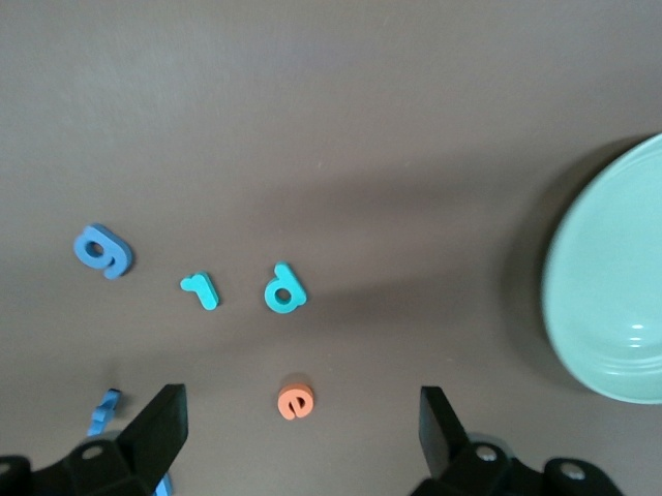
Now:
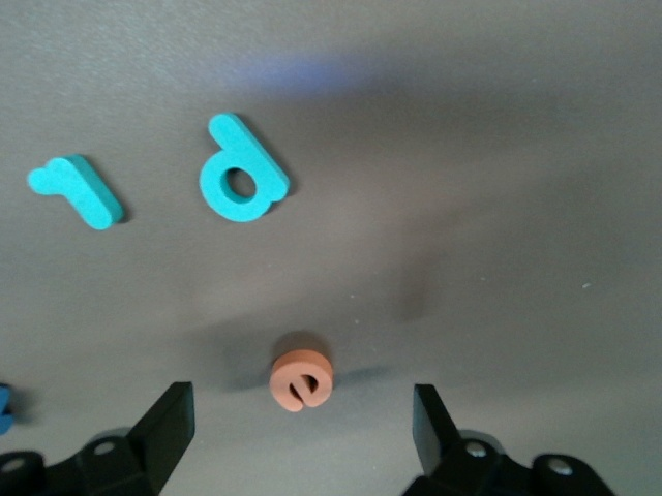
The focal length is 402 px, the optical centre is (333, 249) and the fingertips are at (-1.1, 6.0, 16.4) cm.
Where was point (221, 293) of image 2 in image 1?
[261, 348]
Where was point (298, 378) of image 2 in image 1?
[294, 399]
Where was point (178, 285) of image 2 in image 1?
[239, 341]
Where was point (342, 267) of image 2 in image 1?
[326, 339]
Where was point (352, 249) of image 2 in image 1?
[333, 330]
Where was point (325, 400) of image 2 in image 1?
[308, 412]
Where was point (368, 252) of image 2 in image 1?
[341, 333]
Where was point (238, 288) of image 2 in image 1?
[270, 346]
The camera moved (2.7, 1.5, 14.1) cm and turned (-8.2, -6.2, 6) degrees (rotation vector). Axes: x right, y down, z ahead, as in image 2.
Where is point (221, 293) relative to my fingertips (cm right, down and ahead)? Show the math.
Same point in image 1: (261, 348)
Lens distortion: small
With the camera's turn undone = (261, 348) rotated by (8.2, 6.2, -6) degrees = (314, 292)
Parallax in x = 314 − 221 = 93 px
Pixels from centre = 314 − 333 = -19 px
Depth = (focal length × move right − pixels from centre × move ahead) / parallax = (402 × 2.7 − (-19) × 14.1) / 93 = (1085.4 − (-267.9)) / 93 = 1353.3 / 93 = 14.6 cm
Right of the camera = (x − centre x) × depth / focal length = (221 − 333) × 14.6 / 402 = -4.1 cm
Down from the camera = (y − centre y) × depth / focal length = (293 − 249) × 14.6 / 402 = 1.6 cm
From the fingertips = (right, down, depth) − fingertips = (-4.1, 1.6, 14.6) − (-1.1, 6.0, 16.4) = (-3.0, -4.4, -1.8) cm
Between the fingers? no
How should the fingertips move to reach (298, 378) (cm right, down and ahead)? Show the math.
Same point in image 1: (294, 399)
Lens distortion: small
With the camera's turn undone = (294, 399) rotated by (8.2, 6.2, -6) degrees = (351, 337)
Parallax in x = 351 − 298 = 53 px
Pixels from centre = 351 − 333 = 18 px
Depth = (focal length × move right − pixels from centre × move ahead) / parallax = (402 × 2.7 − 18 × 14.1) / 53 = (1085.4 − 253.8) / 53 = 831.6 / 53 = 15.7 cm
Right of the camera = (x − centre x) × depth / focal length = (298 − 333) × 15.7 / 402 = -1.4 cm
Down from the camera = (y − centre y) × depth / focal length = (378 − 249) × 15.7 / 402 = 5.0 cm
From the fingertips = (right, down, depth) − fingertips = (-1.4, 5.0, 15.7) − (-1.1, 6.0, 16.4) = (-0.3, -1.0, -0.7) cm
Between the fingers? yes
